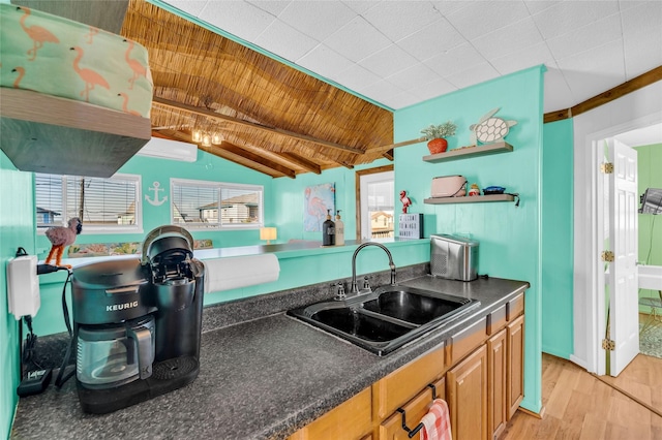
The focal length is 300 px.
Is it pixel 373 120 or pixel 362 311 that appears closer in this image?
pixel 362 311

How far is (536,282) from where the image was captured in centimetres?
195

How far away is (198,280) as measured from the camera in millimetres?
778

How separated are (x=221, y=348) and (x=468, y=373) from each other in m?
1.06

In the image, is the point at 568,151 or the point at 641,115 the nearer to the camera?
the point at 641,115

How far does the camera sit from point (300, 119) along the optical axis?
294cm

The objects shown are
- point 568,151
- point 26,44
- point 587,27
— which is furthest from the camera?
point 568,151

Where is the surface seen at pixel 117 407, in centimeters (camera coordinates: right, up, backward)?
(-47, -42, -66)

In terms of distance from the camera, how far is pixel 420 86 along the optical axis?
2178 mm

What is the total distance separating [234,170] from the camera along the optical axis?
6.36m

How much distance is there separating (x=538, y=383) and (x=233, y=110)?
319 cm

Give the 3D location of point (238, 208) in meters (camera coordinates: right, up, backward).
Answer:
(-2.01, 0.26, -6.45)

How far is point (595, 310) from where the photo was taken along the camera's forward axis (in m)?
2.42

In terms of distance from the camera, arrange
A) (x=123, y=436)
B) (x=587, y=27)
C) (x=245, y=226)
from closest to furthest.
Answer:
(x=123, y=436) < (x=587, y=27) < (x=245, y=226)

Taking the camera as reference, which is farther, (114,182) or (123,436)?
(114,182)

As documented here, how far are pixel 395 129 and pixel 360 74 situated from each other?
2.55 feet

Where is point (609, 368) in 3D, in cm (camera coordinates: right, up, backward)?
(226, -120, -240)

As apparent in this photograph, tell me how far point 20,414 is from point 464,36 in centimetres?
221

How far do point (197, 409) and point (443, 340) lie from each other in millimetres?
872

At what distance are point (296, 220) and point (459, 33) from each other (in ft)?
16.9

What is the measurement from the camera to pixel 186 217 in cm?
571

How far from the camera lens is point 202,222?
231 inches

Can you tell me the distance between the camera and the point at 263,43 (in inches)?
65.0
